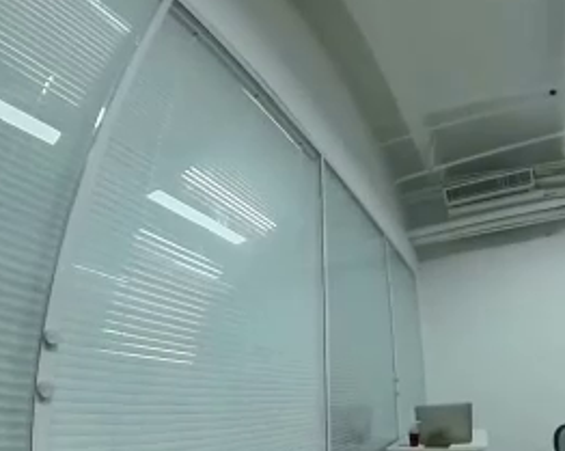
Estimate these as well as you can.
> Of the spot at x=320, y=50 and the spot at x=369, y=354, which lies nearer to the camera?
(1) the spot at x=369, y=354
(2) the spot at x=320, y=50
1
> Give me the range from the camera to the spot at x=57, y=57.
(1) 0.22 metres
(2) 0.12 metres
(3) 0.39 metres
(4) 0.70 metres
4
> What's the front-to-back distance from the spot at x=233, y=376 to the spot at x=555, y=322, relative to the camera?
(1) 1.77 metres
(2) 3.55 metres
(3) 0.88 metres
(4) 0.44 metres
1
> Which is farther from the spot the photo was taken from, the spot at x=540, y=322 or the spot at x=333, y=242?
(1) the spot at x=540, y=322
(2) the spot at x=333, y=242
1
